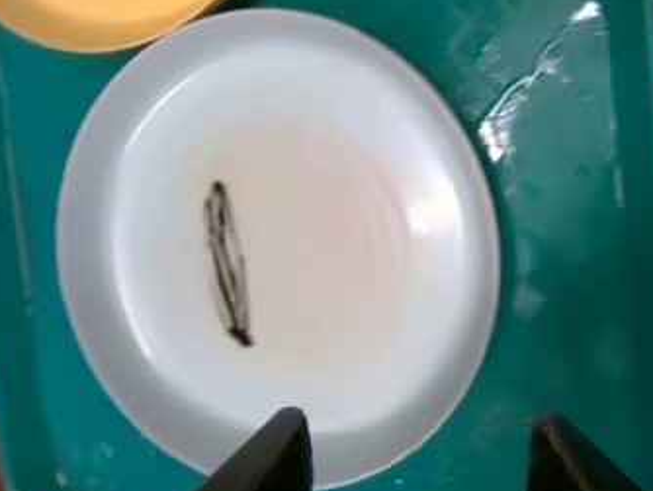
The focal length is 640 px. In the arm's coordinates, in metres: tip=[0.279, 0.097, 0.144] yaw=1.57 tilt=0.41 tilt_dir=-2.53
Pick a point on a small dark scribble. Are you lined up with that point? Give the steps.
Small dark scribble: at (227, 265)
Going straight down, the gripper lands at: (515, 270)
Gap right in the picture ≈ -0.120 m
Gap up in the picture ≈ -0.004 m
Picture right, in the arm's axes = (cos(yaw), sin(yaw)) = (cos(1.57), sin(1.57)) = (0.001, 1.000)
Picture up, in the arm's axes = (-sin(yaw), cos(yaw)) = (-1.000, 0.001)
Move = gap right * picture right + gap up * picture up = -0.120 * (0.001, 1.000) + (-0.004) * (-1.000, 0.001) = (0.004, -0.120) m
New position = tip + move = (0.279, 0.097) + (0.004, -0.120) = (0.283, -0.023) m
Length of the move = sqrt(0.004^2 + (-0.120)^2) = 0.120 m
Lined up (within 0.02 m)? 0.120 >= 0.02, so no
